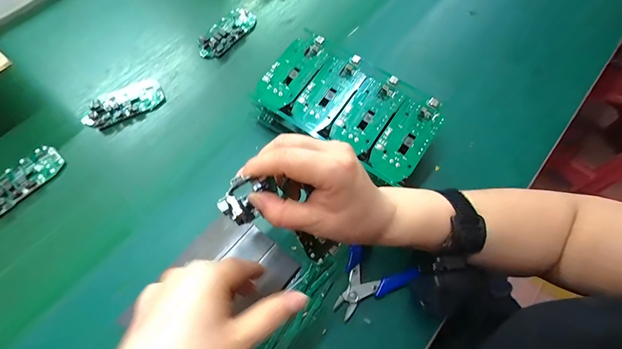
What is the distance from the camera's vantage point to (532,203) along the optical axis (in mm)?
291

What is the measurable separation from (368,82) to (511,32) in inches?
11.97

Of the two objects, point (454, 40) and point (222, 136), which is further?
point (454, 40)

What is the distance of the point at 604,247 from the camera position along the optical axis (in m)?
0.26

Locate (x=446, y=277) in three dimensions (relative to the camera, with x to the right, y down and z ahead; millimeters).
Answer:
(118, 90, 270)

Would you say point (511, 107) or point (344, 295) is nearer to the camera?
point (344, 295)

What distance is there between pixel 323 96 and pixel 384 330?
0.809ft

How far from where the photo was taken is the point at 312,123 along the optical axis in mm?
323

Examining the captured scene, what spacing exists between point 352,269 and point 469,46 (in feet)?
1.60

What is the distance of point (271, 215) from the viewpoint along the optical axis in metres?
0.22

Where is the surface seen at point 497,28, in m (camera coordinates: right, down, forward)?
(0.286, -0.224, 0.473)

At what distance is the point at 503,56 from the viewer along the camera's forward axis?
54.8cm

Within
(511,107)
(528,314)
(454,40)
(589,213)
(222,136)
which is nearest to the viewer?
(528,314)

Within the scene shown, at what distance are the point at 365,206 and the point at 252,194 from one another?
0.08 m

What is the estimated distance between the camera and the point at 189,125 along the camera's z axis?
388 millimetres

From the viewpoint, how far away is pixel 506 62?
56.8 cm

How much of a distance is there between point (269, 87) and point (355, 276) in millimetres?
219

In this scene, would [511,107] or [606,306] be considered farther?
[511,107]

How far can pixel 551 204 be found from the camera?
28.7cm

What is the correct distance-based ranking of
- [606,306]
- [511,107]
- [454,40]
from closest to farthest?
[606,306] < [454,40] < [511,107]

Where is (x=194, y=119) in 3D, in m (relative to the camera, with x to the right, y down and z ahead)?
(-0.146, -0.069, 0.387)

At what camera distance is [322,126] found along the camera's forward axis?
0.32 meters

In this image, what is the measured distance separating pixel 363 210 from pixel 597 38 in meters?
0.58
